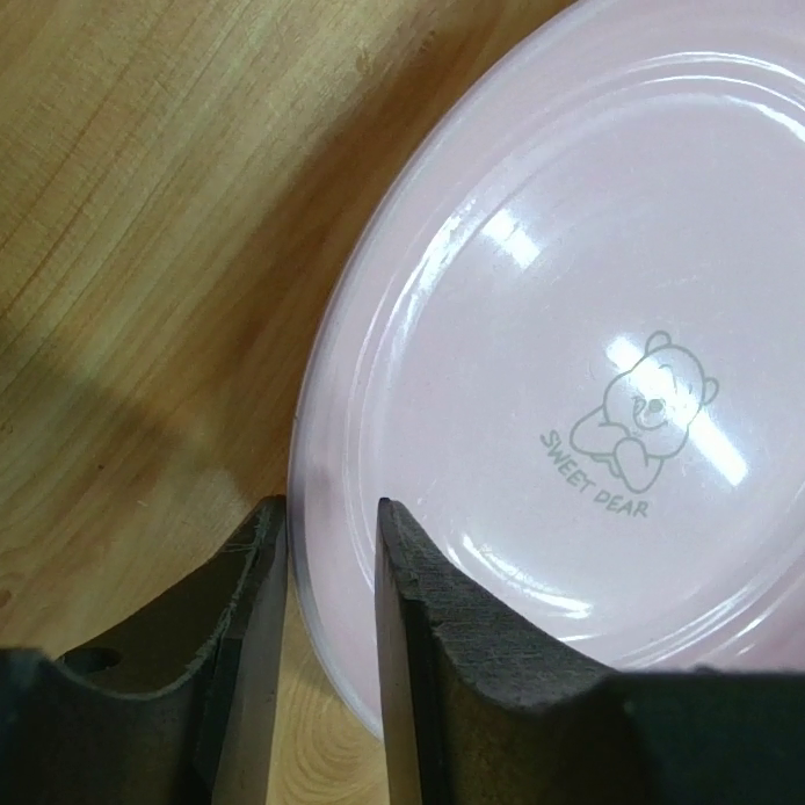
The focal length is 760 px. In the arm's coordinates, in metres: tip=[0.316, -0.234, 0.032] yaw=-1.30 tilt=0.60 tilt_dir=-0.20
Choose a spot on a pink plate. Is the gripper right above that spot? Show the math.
Pink plate: at (677, 340)
Where the gripper would land: (326, 512)
Gap right in the picture ≈ 0.093 m
Gap up in the picture ≈ 0.027 m
Picture right, in the arm's axes = (cos(yaw), sin(yaw)) = (cos(-1.30), sin(-1.30)) = (0.267, -0.964)
Picture up, in the arm's axes = (-sin(yaw), cos(yaw)) = (0.964, 0.267)
Move = gap right * picture right + gap up * picture up = 0.093 * (0.267, -0.964) + 0.027 * (0.964, 0.267) = (0.051, -0.082) m
Target = tip + move = (0.316, -0.234) + (0.051, -0.082) = (0.367, -0.316) m
Length of the move = sqrt(0.051^2 + (-0.082)^2) = 0.097 m
Lined up (within 0.02 m)? 0.097 >= 0.02, so no
